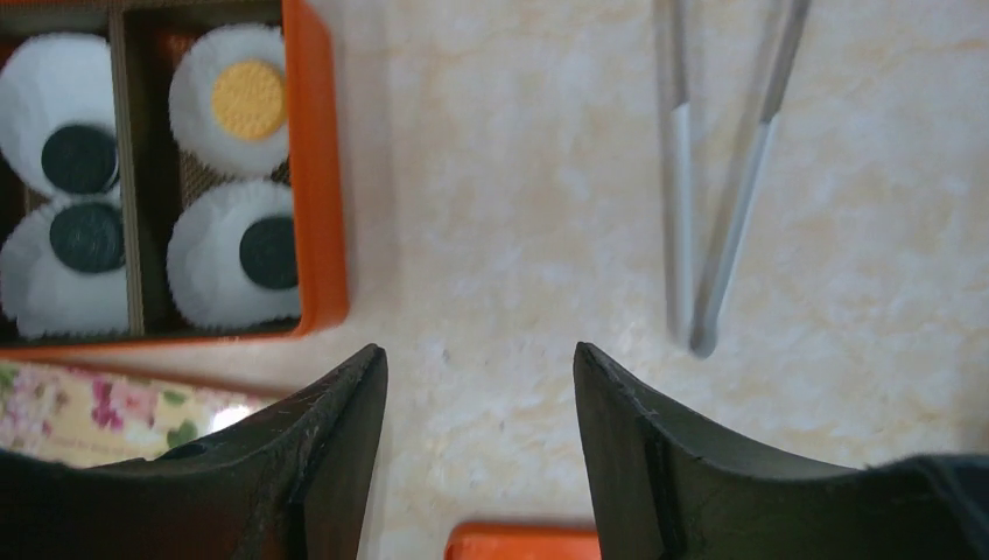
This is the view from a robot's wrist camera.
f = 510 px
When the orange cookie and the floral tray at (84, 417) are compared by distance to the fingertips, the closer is the orange cookie.
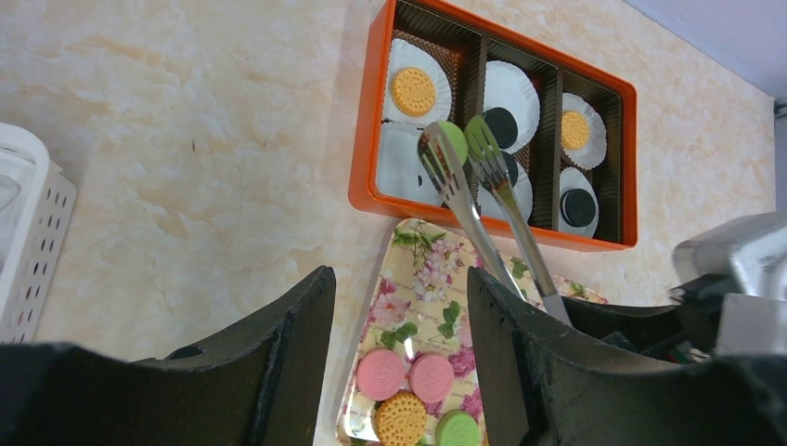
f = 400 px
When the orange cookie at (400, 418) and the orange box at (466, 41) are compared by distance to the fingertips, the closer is the orange cookie.
